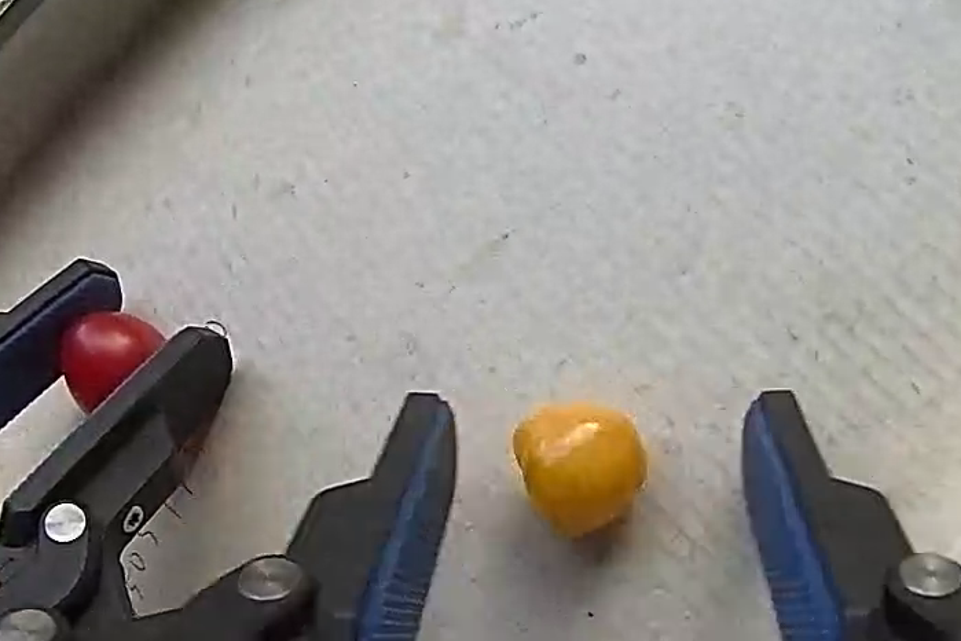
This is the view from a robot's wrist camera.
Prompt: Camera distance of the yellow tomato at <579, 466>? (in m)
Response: Looks like 0.122 meters.

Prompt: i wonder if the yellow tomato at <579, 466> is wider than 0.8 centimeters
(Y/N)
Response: Y

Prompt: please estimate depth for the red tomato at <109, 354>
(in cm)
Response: 13.2 centimeters from the camera.

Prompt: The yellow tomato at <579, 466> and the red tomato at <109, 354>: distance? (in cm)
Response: My estimate is 8.6 centimeters.

